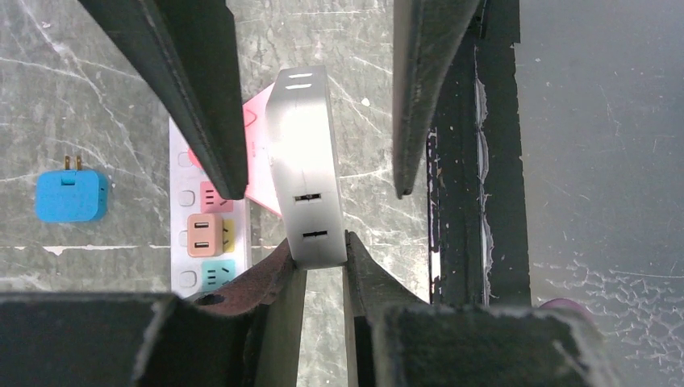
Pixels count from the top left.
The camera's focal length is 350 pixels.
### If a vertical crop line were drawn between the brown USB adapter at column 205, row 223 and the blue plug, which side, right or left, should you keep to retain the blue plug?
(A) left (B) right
A

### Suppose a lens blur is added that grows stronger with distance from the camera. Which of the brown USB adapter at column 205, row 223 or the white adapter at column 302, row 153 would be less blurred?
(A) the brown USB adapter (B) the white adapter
B

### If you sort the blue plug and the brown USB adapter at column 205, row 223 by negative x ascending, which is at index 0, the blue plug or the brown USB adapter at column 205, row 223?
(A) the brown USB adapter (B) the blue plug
A

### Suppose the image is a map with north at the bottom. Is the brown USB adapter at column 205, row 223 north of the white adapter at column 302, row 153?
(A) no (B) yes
B

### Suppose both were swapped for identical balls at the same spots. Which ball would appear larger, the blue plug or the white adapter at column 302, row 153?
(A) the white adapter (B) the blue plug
A

